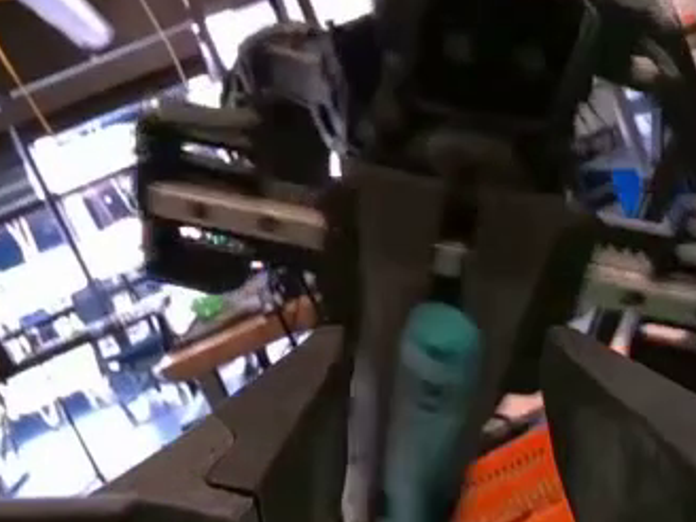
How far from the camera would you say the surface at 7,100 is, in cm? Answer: about 330.1 cm
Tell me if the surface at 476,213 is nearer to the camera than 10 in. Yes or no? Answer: yes
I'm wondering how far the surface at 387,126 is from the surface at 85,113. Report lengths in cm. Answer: about 344.9 cm
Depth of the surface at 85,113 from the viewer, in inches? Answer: about 131.6 in
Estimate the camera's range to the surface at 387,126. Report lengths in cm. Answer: about 20.6 cm
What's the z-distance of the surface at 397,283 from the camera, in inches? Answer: about 6.9 in
